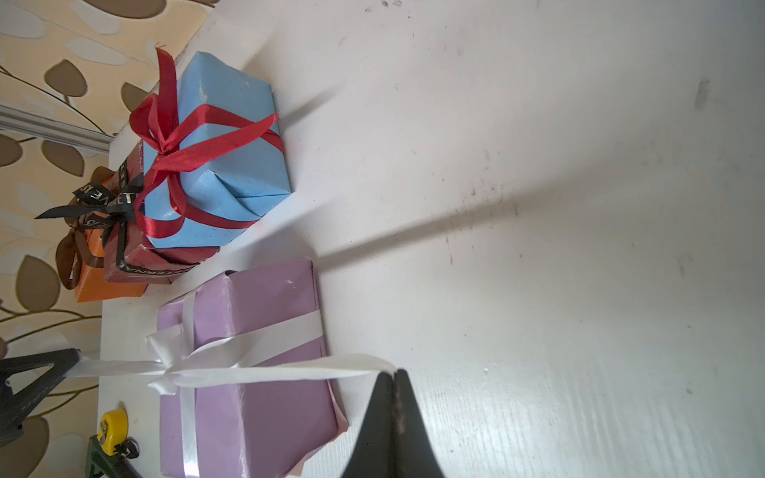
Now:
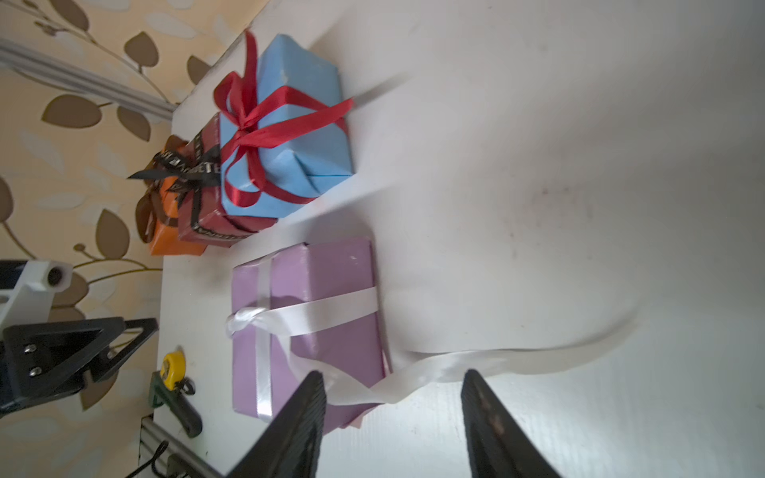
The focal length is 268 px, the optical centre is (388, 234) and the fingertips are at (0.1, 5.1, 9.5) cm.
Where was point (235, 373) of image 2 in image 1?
[162, 430]
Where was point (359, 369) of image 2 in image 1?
[301, 404]
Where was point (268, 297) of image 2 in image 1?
[192, 336]
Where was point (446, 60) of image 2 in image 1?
[375, 70]
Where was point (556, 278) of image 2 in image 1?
[492, 281]
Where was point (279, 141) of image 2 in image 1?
[198, 162]
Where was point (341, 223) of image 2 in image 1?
[282, 245]
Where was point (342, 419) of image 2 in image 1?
[280, 468]
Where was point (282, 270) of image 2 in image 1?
[204, 304]
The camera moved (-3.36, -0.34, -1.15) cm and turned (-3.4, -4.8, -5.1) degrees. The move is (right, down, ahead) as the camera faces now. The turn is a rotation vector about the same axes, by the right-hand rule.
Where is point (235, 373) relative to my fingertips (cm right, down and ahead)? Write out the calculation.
Same point in image 1: (162, 430)
Lens distortion: small
With the camera's turn undone = (162, 430) rotated by (3.4, 4.8, 5.1) degrees = (191, 378)
Disparity in x = 191 - 235 = -44 px
Pixels from centre = 191 - 388 = -197 px
Depth = (focal length * move right - pixels from centre * move ahead) / disparity = (268 * (-3.36) - (-197) * (-1.15)) / (-44) = (-900.48 - 226.55) / (-44) = -1127.03 / (-44) = 25.6 cm
Right of the camera ≈ -14.7 cm
Down from the camera ≈ 12.5 cm
Offset = (right, down, depth) - fingertips = (-14.7, 12.5, 25.6) - (0.1, 5.1, 9.5) = (-14.8, 7.4, 16.1) cm
Between the fingers? no
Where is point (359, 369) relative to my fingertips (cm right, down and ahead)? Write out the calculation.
Same point in image 1: (301, 404)
Lens distortion: small
With the camera's turn undone = (301, 404) rotated by (3.4, 4.8, 5.1) degrees = (315, 372)
Disparity in x = 315 - 359 = -44 px
Pixels from centre = 315 - 388 = -73 px
Depth = (focal length * move right - pixels from centre * move ahead) / disparity = (268 * (-3.36) - (-73) * (-1.15)) / (-44) = (-900.48 - 83.95) / (-44) = -984.43 / (-44) = 22.4 cm
Right of the camera ≈ -2.4 cm
Down from the camera ≈ 10.5 cm
Offset = (right, down, depth) - fingertips = (-2.4, 10.5, 22.4) - (0.1, 5.1, 9.5) = (-2.5, 5.4, 12.9) cm
Between the fingers? no
